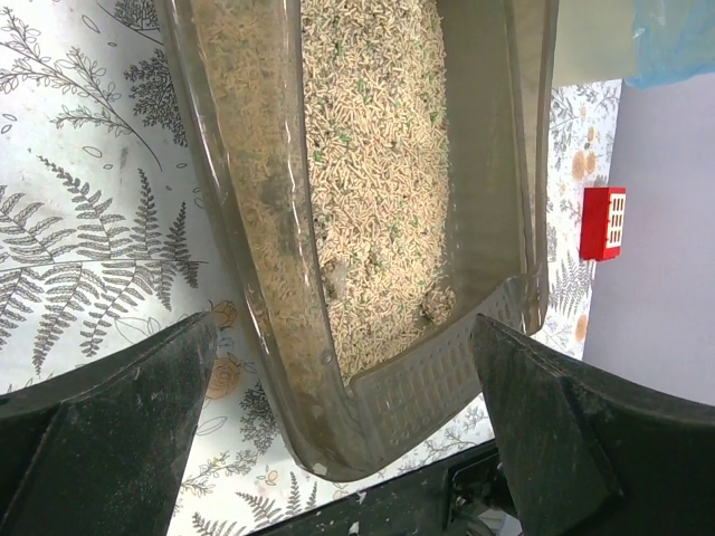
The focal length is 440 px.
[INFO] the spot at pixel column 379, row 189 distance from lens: 13 inches.
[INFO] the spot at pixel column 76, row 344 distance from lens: 9 inches.
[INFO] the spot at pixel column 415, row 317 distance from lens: 15 inches.
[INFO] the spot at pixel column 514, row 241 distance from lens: 14 inches.
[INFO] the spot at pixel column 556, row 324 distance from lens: 23 inches.
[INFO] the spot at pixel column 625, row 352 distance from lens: 26 inches.
